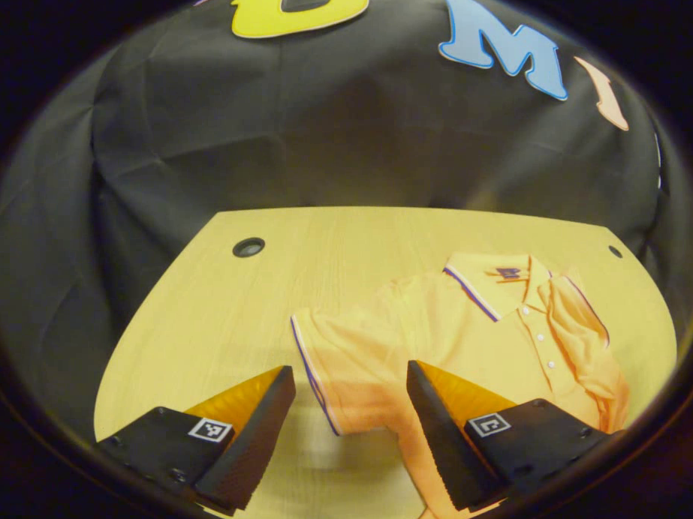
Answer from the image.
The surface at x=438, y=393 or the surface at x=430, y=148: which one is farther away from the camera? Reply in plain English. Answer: That's the surface at x=430, y=148.
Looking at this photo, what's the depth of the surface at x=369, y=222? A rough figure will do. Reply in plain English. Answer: Depth: 44 centimetres.
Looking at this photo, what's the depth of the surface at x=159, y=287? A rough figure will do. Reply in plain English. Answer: It's roughly 30 centimetres from the lens.
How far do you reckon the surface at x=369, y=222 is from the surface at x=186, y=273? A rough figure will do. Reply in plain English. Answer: Close to 34 centimetres.
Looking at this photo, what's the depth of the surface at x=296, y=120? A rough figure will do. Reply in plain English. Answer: It's roughly 36 centimetres from the lens.
